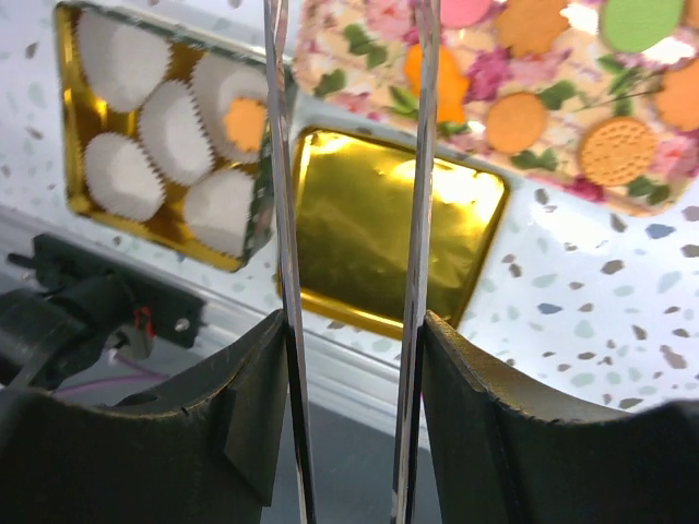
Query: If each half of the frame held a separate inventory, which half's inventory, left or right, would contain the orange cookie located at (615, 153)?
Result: right
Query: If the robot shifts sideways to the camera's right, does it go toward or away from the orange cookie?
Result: toward
